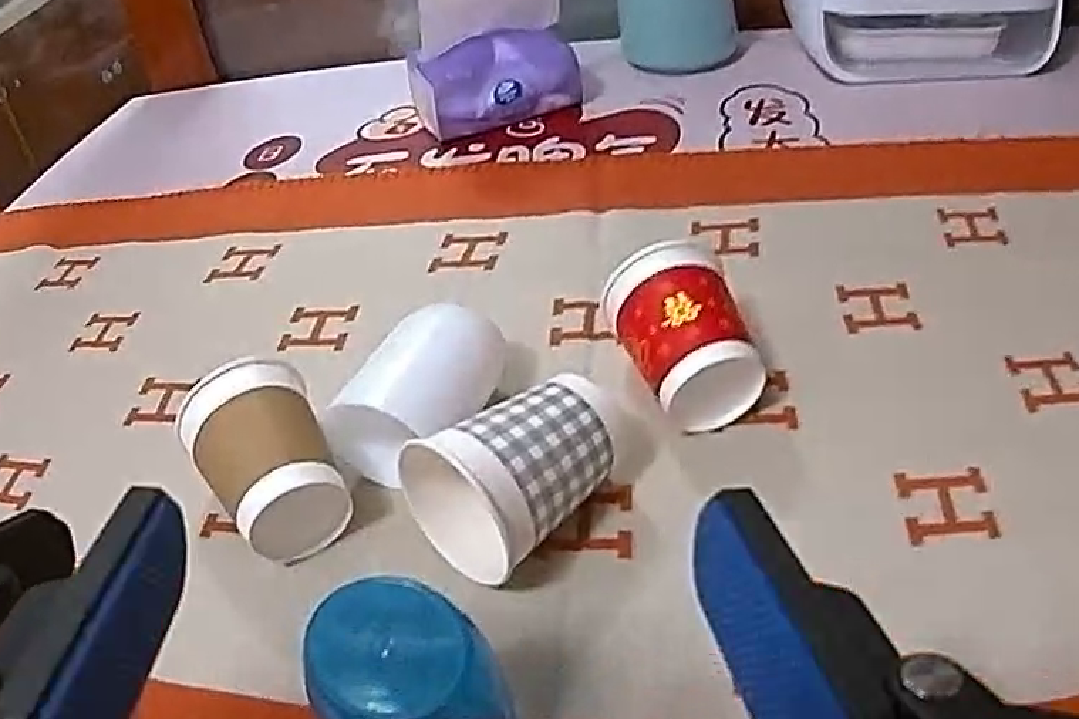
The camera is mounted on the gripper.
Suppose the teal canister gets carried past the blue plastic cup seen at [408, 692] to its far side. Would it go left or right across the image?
left
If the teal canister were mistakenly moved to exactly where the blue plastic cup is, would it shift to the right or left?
left
